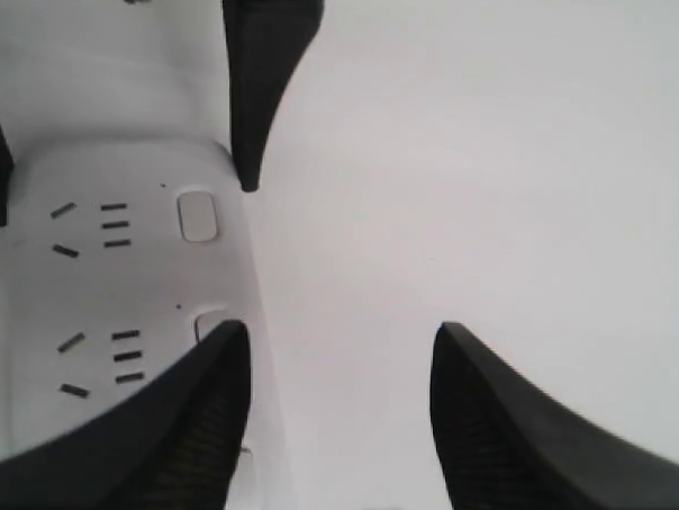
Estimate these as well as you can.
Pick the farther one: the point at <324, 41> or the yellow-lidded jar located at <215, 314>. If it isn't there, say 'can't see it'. can't see it
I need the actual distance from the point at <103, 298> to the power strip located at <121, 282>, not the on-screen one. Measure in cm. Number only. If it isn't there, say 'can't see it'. 0.7
